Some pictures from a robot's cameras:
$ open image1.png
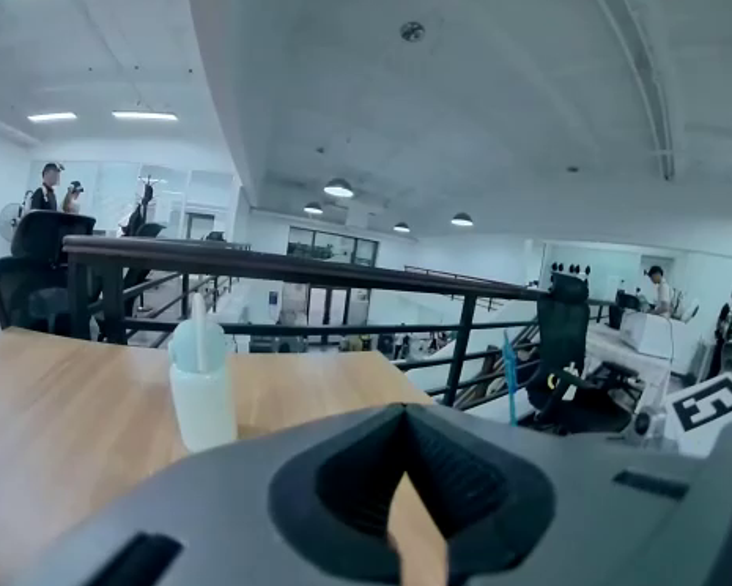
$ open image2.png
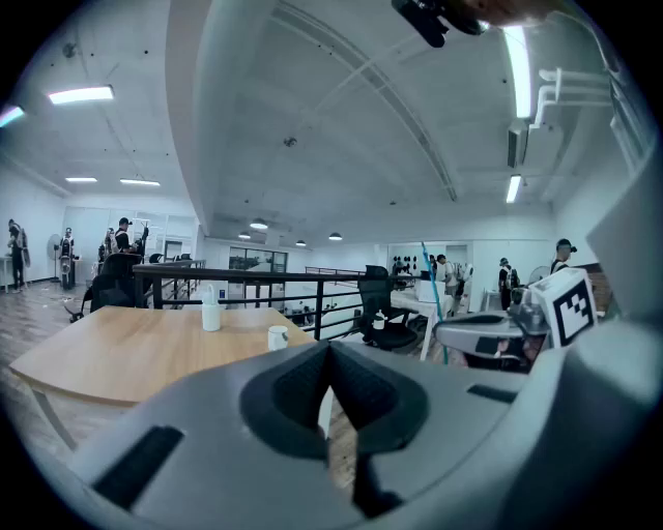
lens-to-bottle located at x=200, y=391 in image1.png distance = 0.3 meters
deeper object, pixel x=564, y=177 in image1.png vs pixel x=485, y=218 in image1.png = pixel x=485, y=218 in image1.png
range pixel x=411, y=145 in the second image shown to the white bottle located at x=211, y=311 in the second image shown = 3.9 meters
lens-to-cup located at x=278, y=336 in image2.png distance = 0.5 meters
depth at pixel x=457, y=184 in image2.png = 3.2 meters
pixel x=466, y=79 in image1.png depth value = 2.2 meters
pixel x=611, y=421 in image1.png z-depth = 0.7 meters
